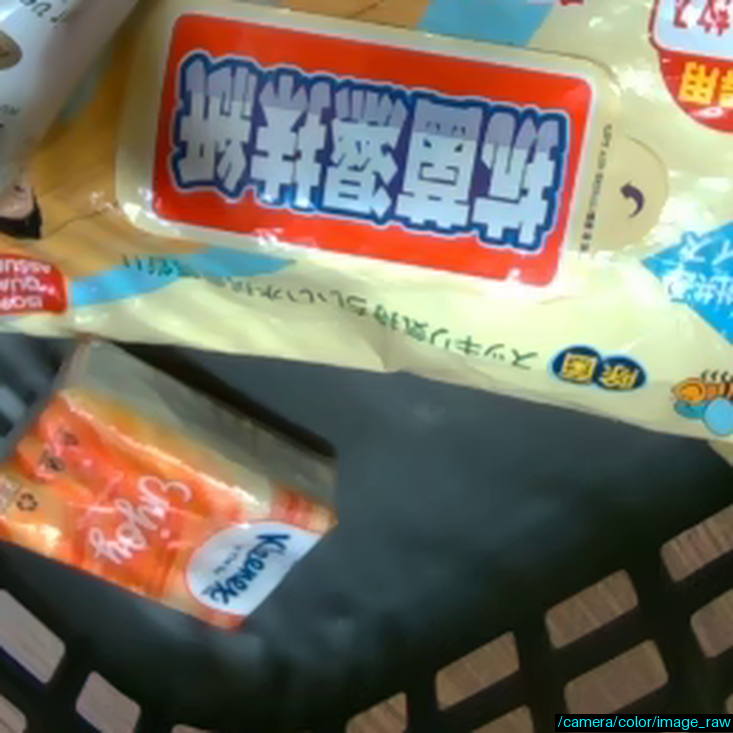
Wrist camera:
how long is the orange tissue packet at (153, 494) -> 7.1cm
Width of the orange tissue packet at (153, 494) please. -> 5.0cm
